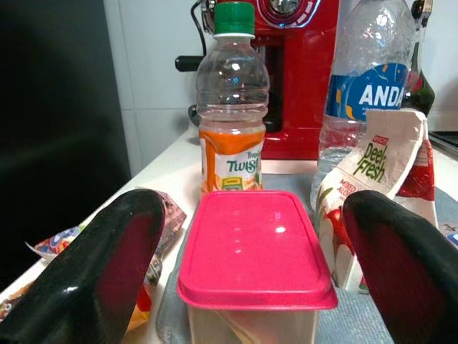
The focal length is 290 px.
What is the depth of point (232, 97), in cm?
21.6
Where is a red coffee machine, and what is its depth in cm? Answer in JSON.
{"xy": [295, 39], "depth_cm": 40.0}
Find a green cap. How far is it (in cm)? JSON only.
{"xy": [234, 16], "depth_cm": 20.0}
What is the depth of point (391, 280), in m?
0.07
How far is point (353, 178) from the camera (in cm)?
21.7
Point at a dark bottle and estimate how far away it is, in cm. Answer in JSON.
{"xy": [418, 96], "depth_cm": 51.0}
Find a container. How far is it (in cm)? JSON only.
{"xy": [255, 284], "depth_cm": 11.9}
